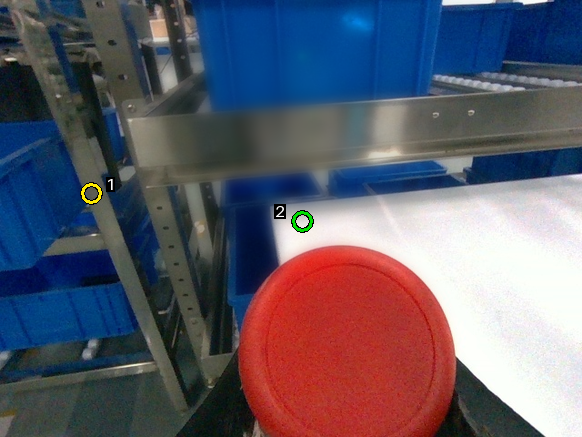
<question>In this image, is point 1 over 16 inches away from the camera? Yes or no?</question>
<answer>yes</answer>
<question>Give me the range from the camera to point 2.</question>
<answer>23.2 inches</answer>
